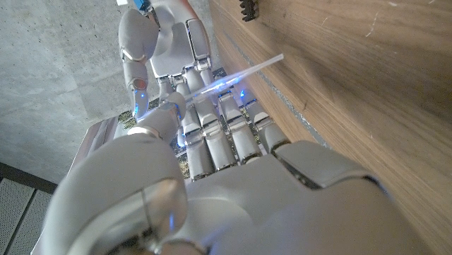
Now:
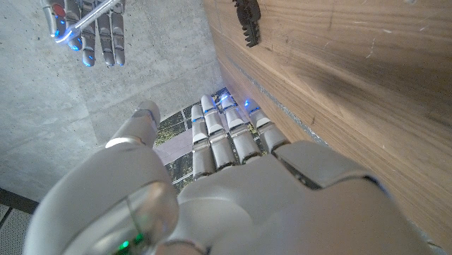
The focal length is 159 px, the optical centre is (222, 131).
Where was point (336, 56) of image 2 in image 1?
[334, 34]
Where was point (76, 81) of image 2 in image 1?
[61, 49]
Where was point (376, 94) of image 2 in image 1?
[371, 79]
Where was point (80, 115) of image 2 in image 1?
[67, 87]
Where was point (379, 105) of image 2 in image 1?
[373, 91]
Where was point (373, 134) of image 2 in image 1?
[362, 123]
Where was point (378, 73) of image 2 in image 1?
[376, 55]
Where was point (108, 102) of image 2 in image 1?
[97, 75]
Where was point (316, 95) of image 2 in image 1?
[310, 78]
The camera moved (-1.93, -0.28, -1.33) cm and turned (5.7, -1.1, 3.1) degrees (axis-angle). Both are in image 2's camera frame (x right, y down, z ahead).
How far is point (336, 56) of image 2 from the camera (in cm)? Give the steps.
Same point in image 1: (334, 34)
Lens distortion: small, but non-square pixels can throw off triangulation
Depth ≈ 20.8 cm
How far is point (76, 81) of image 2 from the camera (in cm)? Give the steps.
Same point in image 1: (61, 49)
Lens distortion: small, but non-square pixels can throw off triangulation
Depth ≈ 79.7 cm
